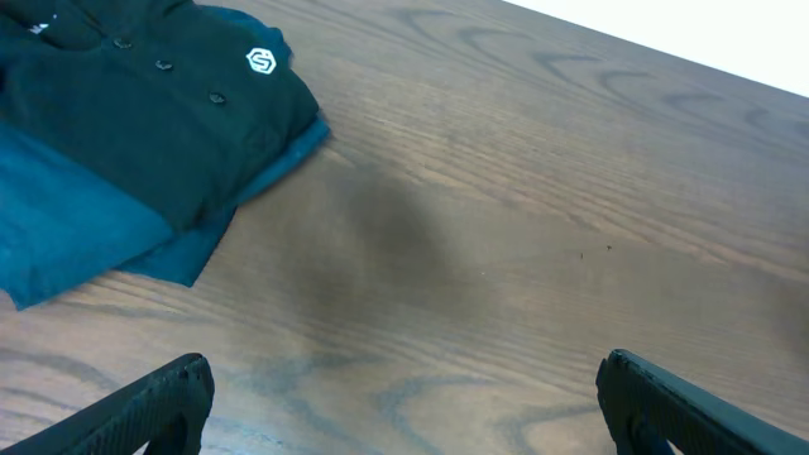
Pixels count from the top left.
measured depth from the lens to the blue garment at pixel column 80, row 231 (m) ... 0.274
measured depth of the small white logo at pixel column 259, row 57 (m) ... 0.328
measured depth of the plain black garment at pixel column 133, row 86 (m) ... 0.292
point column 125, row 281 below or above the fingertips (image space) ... above
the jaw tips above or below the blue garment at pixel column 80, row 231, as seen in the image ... below
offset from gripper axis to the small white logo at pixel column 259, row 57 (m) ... left 0.119, up 0.051
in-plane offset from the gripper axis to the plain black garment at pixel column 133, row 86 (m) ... left 0.197, up 0.035
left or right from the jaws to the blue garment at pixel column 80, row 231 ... left
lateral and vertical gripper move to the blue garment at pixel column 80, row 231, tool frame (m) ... left 0.221, down 0.051
